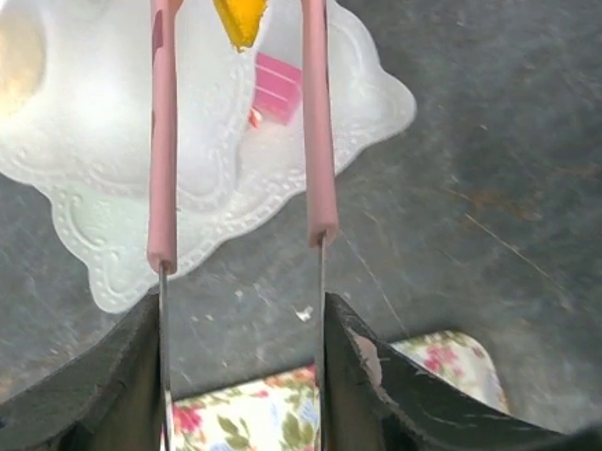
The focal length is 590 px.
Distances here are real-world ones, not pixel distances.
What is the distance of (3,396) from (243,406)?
183 mm

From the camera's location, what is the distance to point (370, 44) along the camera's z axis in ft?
1.257

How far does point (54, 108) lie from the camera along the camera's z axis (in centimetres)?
27.8

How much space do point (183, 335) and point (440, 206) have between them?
7.57 inches

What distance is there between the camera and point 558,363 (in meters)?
0.373

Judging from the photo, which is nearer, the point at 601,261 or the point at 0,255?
the point at 601,261

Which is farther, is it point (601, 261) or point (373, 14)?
point (373, 14)

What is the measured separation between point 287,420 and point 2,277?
0.769ft

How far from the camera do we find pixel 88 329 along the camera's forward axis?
0.413 m

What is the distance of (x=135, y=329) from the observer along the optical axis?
11.5 centimetres

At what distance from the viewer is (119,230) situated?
0.396 meters

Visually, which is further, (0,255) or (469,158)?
(0,255)

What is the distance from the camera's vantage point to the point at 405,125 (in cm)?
36.8

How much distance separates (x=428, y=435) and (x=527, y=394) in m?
0.339

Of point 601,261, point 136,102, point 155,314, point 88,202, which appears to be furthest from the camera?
point 88,202

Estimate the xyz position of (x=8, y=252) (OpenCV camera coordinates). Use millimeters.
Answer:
(-218, 20, 424)

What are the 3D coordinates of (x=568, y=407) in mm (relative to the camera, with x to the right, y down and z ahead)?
(161, 111, 371)

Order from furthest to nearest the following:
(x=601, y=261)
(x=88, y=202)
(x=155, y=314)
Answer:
(x=88, y=202) > (x=601, y=261) > (x=155, y=314)

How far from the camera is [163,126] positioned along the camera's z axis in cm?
14.1

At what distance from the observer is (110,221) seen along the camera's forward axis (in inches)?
15.64

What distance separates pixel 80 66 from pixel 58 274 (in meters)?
0.194

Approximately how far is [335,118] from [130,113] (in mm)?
158

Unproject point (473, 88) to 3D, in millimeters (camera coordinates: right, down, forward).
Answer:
(110, -88, 392)
